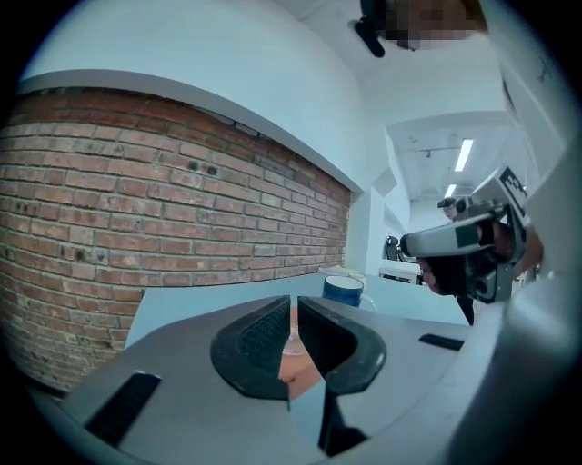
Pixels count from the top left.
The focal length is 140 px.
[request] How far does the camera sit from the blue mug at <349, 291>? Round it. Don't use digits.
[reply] Twenty-one centimetres
